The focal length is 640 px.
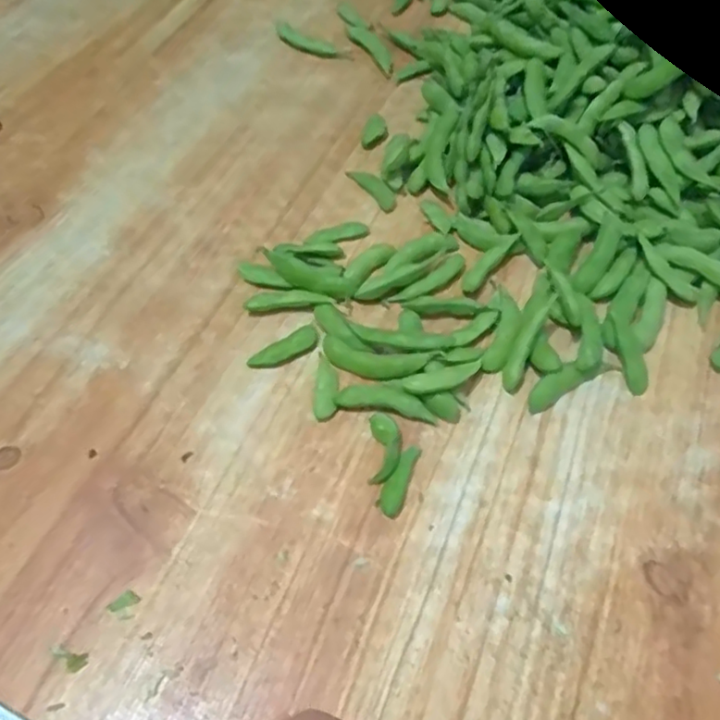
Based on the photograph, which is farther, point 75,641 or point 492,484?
point 492,484

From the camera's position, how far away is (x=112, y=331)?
0.343 metres

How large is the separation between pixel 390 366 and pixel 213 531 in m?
0.116

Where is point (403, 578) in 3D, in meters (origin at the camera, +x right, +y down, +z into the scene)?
(0.019, 0.093, 0.271)

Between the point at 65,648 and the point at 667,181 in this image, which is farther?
the point at 667,181

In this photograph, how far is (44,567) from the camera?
0.274 metres

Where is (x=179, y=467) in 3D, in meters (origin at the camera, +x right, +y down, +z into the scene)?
(-0.085, 0.051, 0.301)

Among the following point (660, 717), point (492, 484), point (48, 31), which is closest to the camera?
point (660, 717)

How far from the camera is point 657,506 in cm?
28.8

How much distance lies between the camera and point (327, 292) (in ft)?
1.145

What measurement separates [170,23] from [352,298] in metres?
0.308

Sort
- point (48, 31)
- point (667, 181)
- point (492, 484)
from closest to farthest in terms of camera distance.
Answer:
point (492, 484) → point (667, 181) → point (48, 31)

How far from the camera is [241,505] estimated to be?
0.290m

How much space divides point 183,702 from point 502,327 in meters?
0.228

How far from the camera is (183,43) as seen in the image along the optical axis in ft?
1.589

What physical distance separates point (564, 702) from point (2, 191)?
0.411 meters

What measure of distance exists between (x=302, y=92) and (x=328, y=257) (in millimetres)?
161

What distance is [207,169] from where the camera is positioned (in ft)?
1.347

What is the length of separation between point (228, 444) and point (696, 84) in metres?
0.340

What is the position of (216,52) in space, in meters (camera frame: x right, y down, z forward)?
(-0.108, -0.230, 0.480)

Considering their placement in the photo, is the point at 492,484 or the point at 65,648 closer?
the point at 65,648

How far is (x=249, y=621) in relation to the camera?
0.262m

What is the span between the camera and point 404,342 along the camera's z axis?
326 mm
